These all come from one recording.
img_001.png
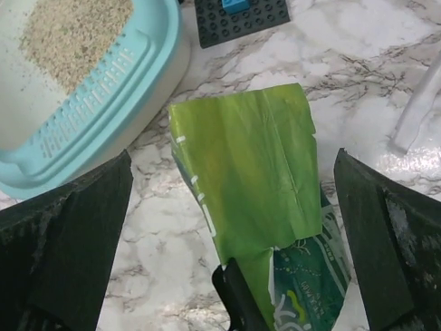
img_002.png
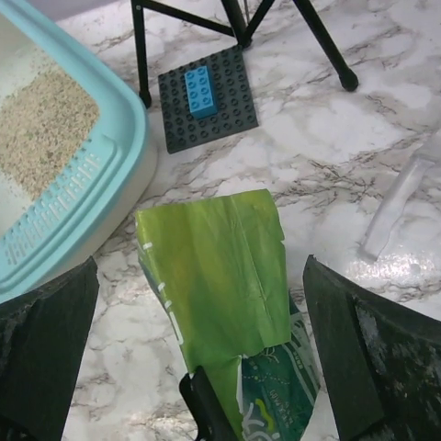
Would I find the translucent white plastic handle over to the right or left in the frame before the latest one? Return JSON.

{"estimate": "right"}

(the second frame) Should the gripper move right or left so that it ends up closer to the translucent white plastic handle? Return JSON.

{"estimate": "right"}

